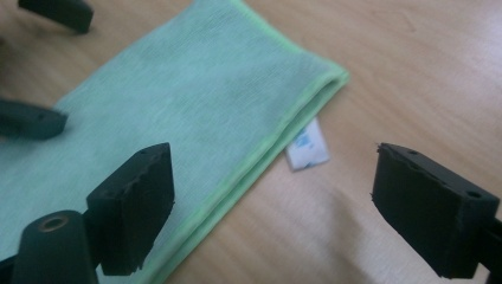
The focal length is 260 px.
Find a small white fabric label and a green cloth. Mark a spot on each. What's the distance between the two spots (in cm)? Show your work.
Small white fabric label: at (307, 153), depth ≈ 13.6 cm
Green cloth: at (213, 88), depth ≈ 15.1 cm
Offset in the image plane ≈ 6.4 cm
Depth offset = 15.1 - 13.6 = 1.5 cm
Distance = sqrt(offset in the image plane^2 + depth offset^2) = sqrt(6.4^2 + 1.5^2) = 6.6 cm
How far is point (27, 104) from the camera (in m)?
0.138
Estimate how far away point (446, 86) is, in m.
0.150
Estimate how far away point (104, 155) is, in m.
0.139
